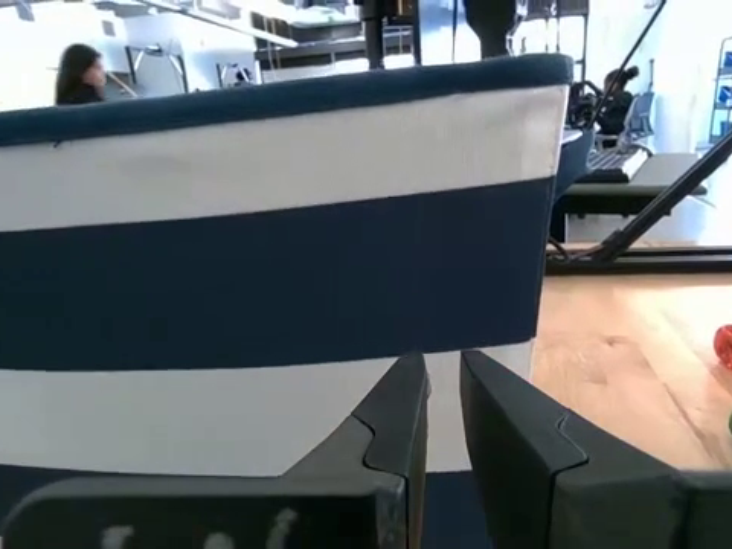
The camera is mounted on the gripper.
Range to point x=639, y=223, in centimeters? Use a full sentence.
The camera is separated from point x=639, y=223 by 69.8 centimeters.

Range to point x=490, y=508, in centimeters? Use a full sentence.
The camera is separated from point x=490, y=508 by 8.3 centimeters.

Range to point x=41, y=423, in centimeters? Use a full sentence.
The camera is separated from point x=41, y=423 by 23.1 centimeters.

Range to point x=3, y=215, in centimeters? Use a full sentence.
The camera is separated from point x=3, y=215 by 17.9 centimeters.

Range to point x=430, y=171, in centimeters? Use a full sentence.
The camera is separated from point x=430, y=171 by 16.2 centimeters.

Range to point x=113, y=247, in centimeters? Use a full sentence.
The camera is separated from point x=113, y=247 by 18.0 centimeters.

